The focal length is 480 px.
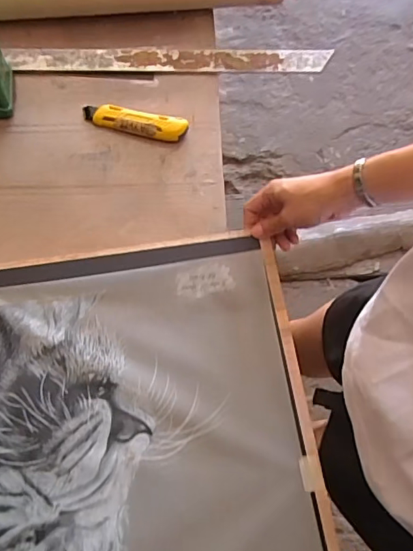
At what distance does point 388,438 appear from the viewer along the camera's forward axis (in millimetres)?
469

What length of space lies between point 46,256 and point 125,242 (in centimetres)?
10.3

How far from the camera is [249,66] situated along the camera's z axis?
735mm

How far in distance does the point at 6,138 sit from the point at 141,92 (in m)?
0.204

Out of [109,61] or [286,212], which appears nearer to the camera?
[286,212]

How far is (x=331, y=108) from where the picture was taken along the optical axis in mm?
1696

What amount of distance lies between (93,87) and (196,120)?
0.162 metres

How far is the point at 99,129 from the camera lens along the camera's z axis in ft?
2.184

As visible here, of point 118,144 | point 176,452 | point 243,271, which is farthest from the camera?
point 118,144

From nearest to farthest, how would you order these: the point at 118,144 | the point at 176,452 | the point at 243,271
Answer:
1. the point at 176,452
2. the point at 243,271
3. the point at 118,144

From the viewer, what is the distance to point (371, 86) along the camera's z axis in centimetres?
173.5

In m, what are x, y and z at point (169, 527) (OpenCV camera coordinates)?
(-0.042, 0.275, 0.502)

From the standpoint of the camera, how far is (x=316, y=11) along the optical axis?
1830 mm

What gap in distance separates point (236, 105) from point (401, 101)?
548mm

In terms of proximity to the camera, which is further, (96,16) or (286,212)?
(96,16)

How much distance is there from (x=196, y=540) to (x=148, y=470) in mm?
89

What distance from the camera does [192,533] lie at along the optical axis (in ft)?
1.652

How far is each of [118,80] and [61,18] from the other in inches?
5.25

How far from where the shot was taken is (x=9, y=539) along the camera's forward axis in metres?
0.478

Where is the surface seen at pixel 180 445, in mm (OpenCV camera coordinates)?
(-31, 194, 532)

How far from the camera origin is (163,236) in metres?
0.618

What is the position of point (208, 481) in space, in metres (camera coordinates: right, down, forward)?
(0.001, 0.231, 0.524)

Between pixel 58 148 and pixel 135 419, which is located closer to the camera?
pixel 135 419
